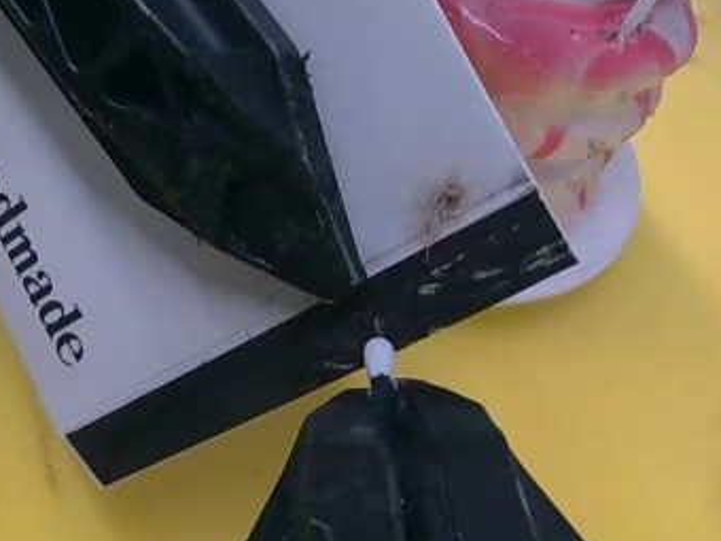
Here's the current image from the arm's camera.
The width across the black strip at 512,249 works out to 1.1 centimeters.
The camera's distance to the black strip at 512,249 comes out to 10.6 centimeters.
